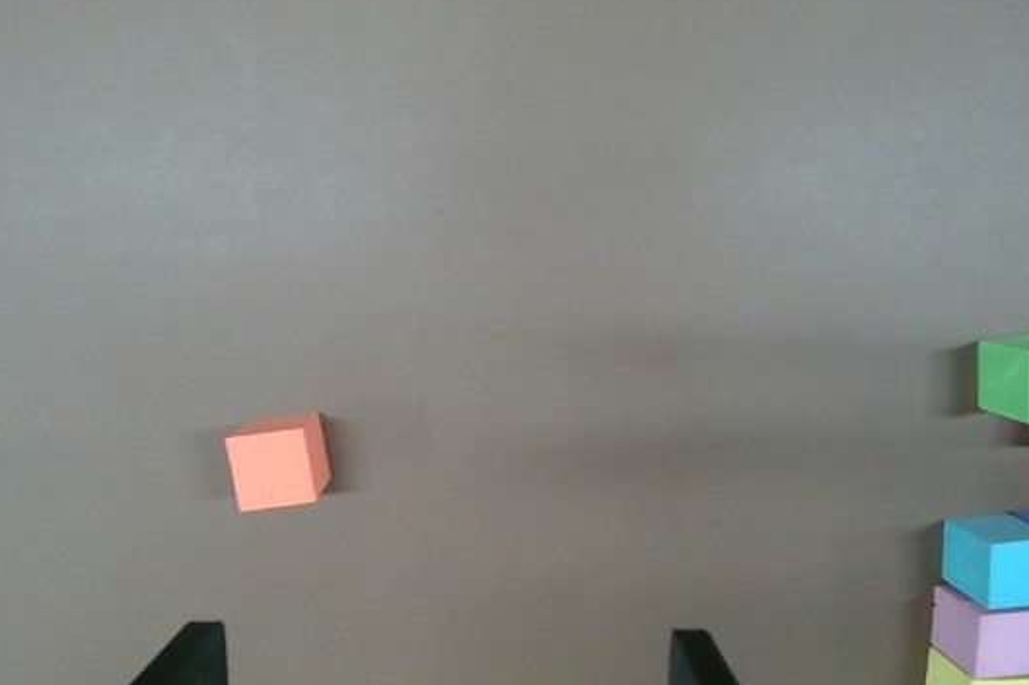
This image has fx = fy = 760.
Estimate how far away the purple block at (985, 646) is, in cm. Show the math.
Actual size ≈ 5.8 cm
Edges: (978, 676), (994, 611)
Size in pixels = √((994 − 978)² + (676 − 611)²) = 67 px
Distance from the camera = focal length × actual size / size in pixels = 760 × 5.8 / 67 = 65.8 cm
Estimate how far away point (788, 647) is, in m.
0.69
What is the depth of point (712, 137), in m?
0.60
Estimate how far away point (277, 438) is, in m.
0.57
